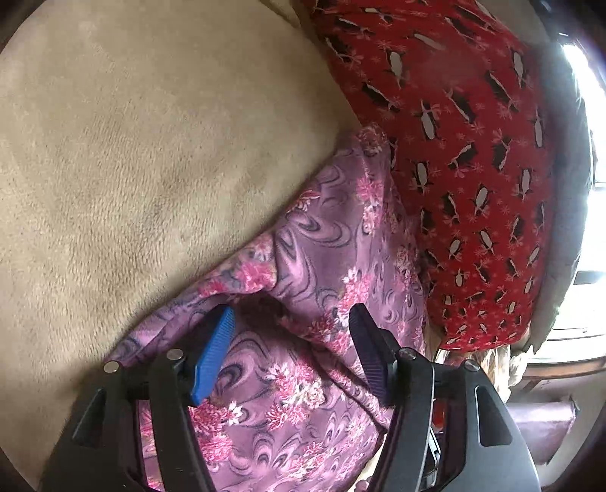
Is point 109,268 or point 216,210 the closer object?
point 109,268

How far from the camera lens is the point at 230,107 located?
122 millimetres

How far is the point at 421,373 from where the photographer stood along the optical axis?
0.203ft

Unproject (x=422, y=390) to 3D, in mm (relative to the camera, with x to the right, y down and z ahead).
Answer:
(39, 44, 55)

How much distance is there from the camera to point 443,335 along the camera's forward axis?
0.47m

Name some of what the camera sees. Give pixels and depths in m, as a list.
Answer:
- beige plush blanket (151,170): 0.093 m
- red penguin-print fabric (454,151): 0.197 m
- purple floral garment (322,265): 0.140 m

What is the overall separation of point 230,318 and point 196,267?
3.0cm

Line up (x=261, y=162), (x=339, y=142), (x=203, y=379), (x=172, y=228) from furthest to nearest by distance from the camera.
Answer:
(x=339, y=142) > (x=261, y=162) > (x=172, y=228) > (x=203, y=379)

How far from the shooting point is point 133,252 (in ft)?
0.29

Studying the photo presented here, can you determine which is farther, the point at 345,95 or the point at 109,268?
the point at 345,95

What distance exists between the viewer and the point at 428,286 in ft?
1.23

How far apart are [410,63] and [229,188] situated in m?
0.21

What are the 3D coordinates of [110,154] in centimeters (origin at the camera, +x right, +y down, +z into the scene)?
(-8.7, -4.4, 7.7)

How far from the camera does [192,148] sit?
4.26 inches

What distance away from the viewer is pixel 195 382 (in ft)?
0.20

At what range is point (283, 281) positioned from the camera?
0.399ft

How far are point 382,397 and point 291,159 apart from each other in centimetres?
15.1

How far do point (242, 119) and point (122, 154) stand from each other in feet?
0.25
